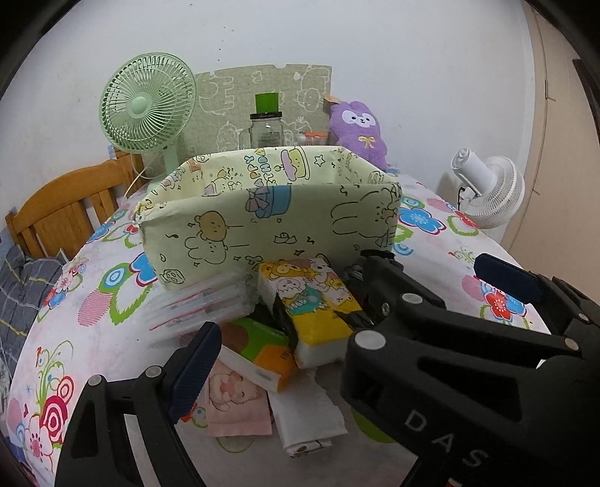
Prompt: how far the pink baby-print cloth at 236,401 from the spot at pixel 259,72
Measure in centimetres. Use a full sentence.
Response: The vector from the pink baby-print cloth at 236,401 to the spot at pixel 259,72 has a length of 67.3 centimeters.

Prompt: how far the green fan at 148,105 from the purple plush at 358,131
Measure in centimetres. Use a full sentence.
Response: The vector from the green fan at 148,105 to the purple plush at 358,131 has a length of 46.3 centimeters.

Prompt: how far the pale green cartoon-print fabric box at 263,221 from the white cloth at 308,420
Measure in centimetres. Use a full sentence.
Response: The vector from the pale green cartoon-print fabric box at 263,221 to the white cloth at 308,420 has a length of 12.2 centimeters.

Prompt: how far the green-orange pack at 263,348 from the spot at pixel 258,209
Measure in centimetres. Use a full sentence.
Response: The vector from the green-orange pack at 263,348 to the spot at pixel 258,209 has a length of 8.3 centimeters.

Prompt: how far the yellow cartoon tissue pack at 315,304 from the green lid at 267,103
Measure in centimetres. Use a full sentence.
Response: The vector from the yellow cartoon tissue pack at 315,304 to the green lid at 267,103 has a length of 46.4 centimeters.

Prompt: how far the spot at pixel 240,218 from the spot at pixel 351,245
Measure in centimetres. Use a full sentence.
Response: The vector from the spot at pixel 240,218 to the spot at pixel 351,245 has a length of 8.3 centimeters.

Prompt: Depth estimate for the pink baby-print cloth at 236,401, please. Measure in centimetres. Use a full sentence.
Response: The range from the camera to the pink baby-print cloth at 236,401 is 11.8 centimeters.

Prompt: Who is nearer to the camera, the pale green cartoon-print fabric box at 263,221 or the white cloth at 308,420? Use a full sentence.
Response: The nearer to the camera, of the pale green cartoon-print fabric box at 263,221 and the white cloth at 308,420, is the white cloth.

